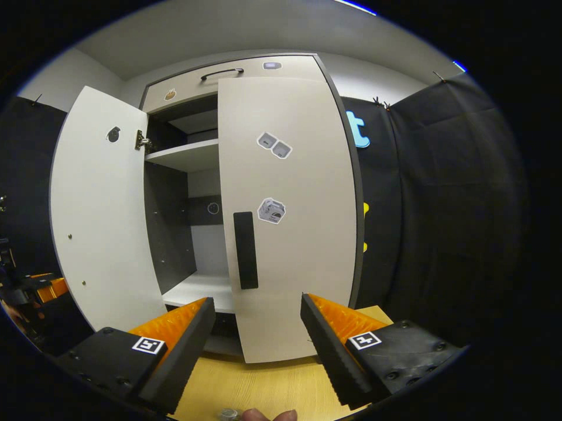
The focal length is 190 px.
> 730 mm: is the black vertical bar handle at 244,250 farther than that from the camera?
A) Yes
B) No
B
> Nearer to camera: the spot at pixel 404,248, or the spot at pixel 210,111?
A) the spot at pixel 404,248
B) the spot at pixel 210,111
B
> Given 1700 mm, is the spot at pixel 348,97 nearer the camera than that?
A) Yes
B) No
A
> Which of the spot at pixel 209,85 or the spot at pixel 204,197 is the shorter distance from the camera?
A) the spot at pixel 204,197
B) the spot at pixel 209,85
B
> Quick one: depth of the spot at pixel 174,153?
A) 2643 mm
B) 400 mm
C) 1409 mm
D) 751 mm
B
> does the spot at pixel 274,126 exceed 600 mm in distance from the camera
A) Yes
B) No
B
